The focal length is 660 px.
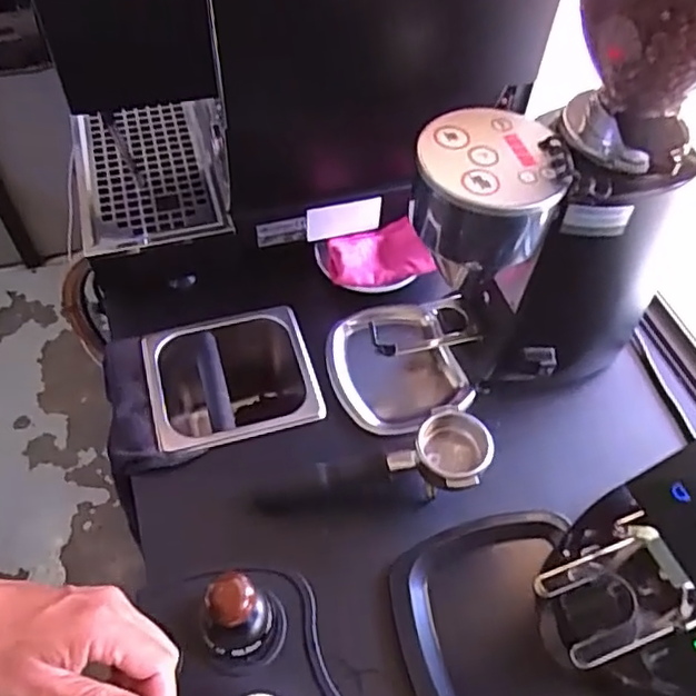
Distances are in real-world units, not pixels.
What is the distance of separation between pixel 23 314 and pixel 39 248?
213mm

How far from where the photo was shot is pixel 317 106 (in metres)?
0.679

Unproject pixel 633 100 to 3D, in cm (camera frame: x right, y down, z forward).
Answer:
(21.9, -19.0, 50.9)

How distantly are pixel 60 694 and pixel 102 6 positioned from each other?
1.524ft

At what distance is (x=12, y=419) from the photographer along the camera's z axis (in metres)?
1.737

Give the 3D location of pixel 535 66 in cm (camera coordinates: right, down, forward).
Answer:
(19.5, -29.4, 69.2)

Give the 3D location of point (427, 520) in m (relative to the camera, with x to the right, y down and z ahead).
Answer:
(0.078, 0.169, 0.649)

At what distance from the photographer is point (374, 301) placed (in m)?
0.798

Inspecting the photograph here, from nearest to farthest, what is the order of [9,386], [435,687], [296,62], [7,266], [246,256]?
[435,687], [296,62], [246,256], [9,386], [7,266]

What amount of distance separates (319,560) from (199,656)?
136 millimetres

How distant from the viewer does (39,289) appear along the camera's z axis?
80.65 inches

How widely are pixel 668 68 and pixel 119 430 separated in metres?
0.583

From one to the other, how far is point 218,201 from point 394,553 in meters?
0.425

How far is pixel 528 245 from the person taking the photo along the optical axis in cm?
54.6

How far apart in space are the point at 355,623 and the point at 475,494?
0.178 meters

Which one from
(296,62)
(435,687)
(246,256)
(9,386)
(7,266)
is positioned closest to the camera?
(435,687)

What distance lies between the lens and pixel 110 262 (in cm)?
77.8

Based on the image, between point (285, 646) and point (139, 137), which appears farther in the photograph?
point (139, 137)

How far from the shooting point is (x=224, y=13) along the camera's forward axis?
22.12 inches

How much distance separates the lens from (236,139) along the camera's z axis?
69.9cm

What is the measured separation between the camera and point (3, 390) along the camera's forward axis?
5.846 feet

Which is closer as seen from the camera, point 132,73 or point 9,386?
point 132,73

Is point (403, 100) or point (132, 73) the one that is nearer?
point (132, 73)
